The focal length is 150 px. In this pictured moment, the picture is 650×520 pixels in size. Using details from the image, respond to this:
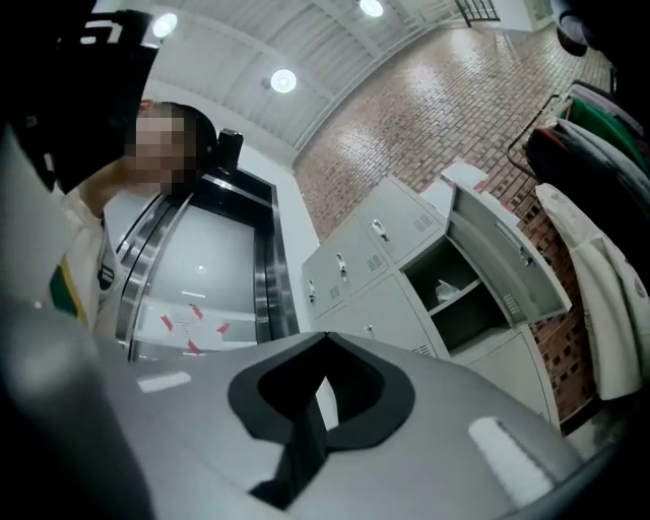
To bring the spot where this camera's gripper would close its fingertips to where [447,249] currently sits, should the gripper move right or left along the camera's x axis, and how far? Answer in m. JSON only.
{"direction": "right", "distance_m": 0.513}

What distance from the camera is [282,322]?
838 millimetres

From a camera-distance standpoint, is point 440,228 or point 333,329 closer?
point 440,228

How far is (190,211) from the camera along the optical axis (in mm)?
986

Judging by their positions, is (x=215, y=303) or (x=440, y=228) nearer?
(x=440, y=228)

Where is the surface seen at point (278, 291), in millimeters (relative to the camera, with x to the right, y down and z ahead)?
(-309, 218, 945)

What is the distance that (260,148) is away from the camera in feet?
8.07

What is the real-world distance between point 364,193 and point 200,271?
1489 mm

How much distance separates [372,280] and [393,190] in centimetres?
47.7

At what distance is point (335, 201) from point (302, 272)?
981 millimetres

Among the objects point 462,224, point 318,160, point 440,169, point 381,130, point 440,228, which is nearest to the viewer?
point 462,224

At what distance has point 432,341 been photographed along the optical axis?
43.7 centimetres

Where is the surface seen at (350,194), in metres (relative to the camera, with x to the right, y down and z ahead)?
(0.250, -0.669, 1.534)

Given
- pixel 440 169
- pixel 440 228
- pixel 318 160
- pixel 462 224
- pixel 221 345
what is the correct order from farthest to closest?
pixel 318 160
pixel 440 169
pixel 221 345
pixel 440 228
pixel 462 224

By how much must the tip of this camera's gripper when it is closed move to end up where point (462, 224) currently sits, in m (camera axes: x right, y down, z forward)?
(0.420, -0.154, 0.267)

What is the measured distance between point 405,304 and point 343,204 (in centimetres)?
127.2

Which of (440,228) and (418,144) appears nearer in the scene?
(440,228)

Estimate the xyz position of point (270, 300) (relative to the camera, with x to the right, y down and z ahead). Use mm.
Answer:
(-390, 291, 1004)

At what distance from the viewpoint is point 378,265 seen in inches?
27.19

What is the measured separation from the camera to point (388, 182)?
0.76 m

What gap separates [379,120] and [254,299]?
2.40 metres

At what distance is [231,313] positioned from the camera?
31.45 inches

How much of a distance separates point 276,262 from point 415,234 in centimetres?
88.4

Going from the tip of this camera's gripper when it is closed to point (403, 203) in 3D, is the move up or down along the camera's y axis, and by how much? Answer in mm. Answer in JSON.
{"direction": "up", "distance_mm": 313}

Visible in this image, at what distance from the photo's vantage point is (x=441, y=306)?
1.634ft

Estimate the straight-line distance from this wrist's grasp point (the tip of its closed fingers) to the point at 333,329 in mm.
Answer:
746

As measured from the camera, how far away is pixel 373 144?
4.866 ft
